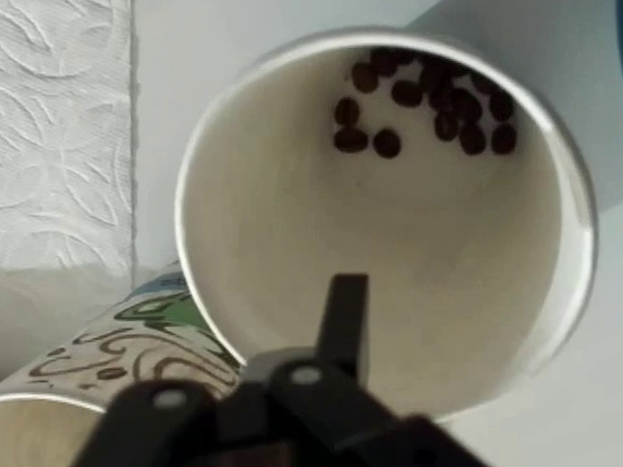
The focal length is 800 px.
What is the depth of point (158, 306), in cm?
25.0
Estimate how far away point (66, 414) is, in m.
0.271
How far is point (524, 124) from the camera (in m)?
0.257
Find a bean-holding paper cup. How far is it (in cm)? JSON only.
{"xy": [465, 228], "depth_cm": 26.3}
